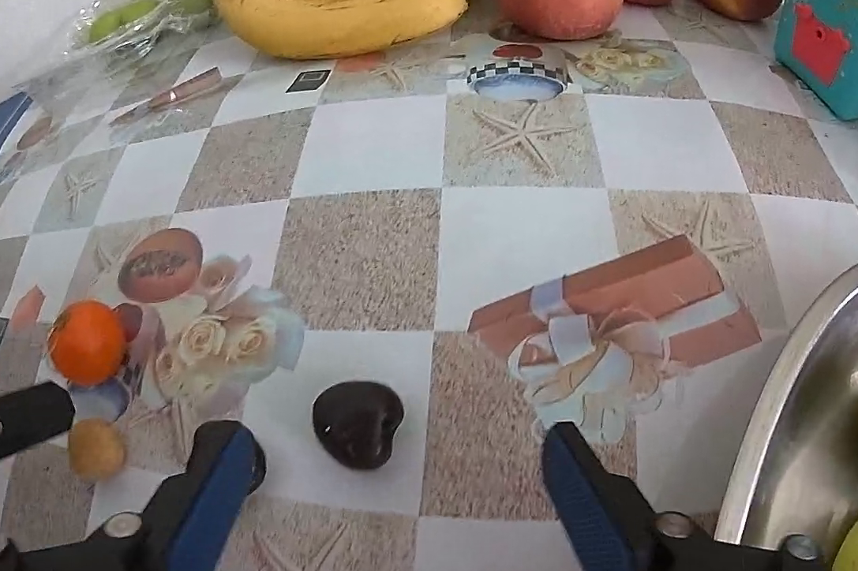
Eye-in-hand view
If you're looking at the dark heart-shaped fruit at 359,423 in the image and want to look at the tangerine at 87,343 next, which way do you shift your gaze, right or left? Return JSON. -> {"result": "left"}
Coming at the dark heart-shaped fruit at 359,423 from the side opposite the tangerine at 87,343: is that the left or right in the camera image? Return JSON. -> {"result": "right"}
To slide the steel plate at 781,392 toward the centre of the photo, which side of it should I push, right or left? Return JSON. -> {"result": "right"}
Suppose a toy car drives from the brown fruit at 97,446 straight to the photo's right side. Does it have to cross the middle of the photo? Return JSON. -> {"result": "yes"}
